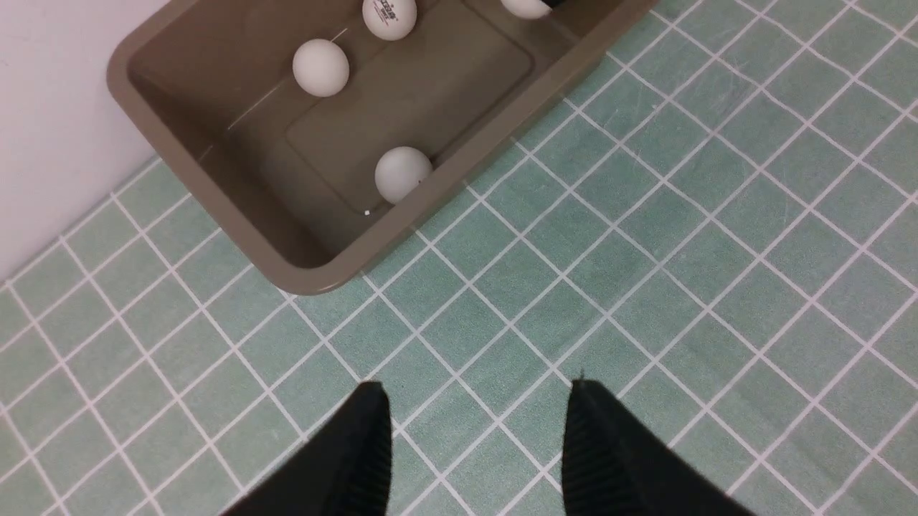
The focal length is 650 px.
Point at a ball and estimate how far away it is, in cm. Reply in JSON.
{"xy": [320, 59], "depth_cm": 45.2}
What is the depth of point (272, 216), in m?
0.419
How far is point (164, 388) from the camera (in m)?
0.430
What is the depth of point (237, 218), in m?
0.360
